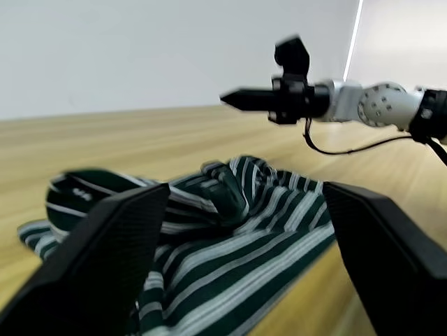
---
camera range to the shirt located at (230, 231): 21 centimetres
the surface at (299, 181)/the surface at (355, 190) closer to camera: the surface at (355, 190)
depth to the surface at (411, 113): 28 centimetres
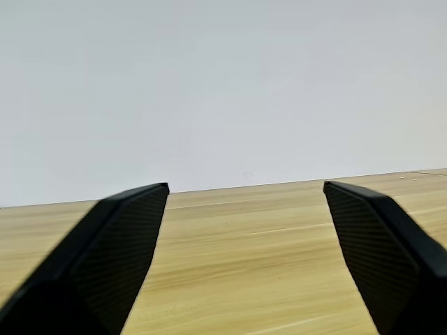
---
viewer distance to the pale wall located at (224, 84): 56 centimetres
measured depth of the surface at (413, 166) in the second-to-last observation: 43 centimetres
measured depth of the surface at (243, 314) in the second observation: 21 centimetres
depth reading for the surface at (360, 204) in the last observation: 7 centimetres
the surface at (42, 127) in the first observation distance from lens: 52 centimetres
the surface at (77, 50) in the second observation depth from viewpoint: 50 centimetres
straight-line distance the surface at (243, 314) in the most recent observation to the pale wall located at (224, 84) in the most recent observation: 52 centimetres
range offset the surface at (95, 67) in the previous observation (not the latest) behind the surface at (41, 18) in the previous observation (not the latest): 12 centimetres
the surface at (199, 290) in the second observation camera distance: 25 centimetres
